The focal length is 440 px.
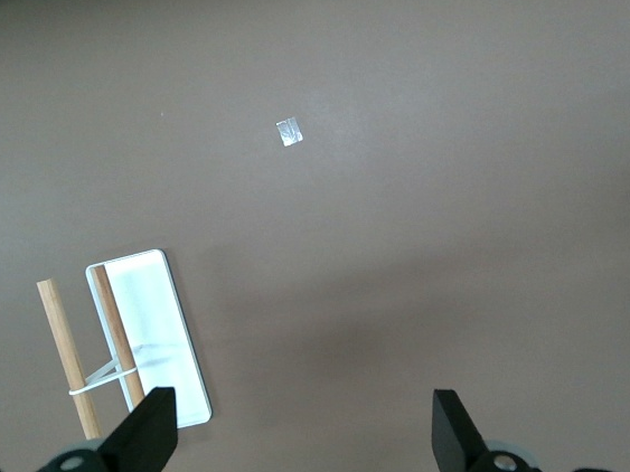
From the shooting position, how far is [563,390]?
0.54 meters

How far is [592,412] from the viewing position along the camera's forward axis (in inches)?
21.34

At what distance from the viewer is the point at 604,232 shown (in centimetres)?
51.7

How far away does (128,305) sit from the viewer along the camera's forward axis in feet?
1.88

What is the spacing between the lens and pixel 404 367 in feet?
1.83

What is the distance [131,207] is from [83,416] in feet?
0.82

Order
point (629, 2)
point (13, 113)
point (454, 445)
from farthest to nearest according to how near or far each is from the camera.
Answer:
1. point (13, 113)
2. point (629, 2)
3. point (454, 445)

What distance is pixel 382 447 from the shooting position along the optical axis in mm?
571

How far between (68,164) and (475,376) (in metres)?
0.59

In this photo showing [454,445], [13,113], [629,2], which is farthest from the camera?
[13,113]

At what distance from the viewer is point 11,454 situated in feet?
2.03

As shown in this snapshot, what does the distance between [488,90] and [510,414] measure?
1.356ft

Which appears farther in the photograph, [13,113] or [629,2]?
[13,113]

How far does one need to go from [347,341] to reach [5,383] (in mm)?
471

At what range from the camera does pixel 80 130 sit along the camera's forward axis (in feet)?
1.84

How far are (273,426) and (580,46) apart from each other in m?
0.61

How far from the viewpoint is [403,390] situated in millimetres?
560

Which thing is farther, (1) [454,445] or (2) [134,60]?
(2) [134,60]

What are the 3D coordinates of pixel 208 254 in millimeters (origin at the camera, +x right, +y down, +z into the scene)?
(-136, 24, 563)

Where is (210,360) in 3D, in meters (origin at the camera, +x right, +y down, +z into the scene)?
(-0.137, 0.165, 0.578)

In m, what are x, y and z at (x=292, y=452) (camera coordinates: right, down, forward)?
(-0.030, 0.291, 0.583)

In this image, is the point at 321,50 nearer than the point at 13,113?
Yes

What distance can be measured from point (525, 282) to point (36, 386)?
0.66 meters
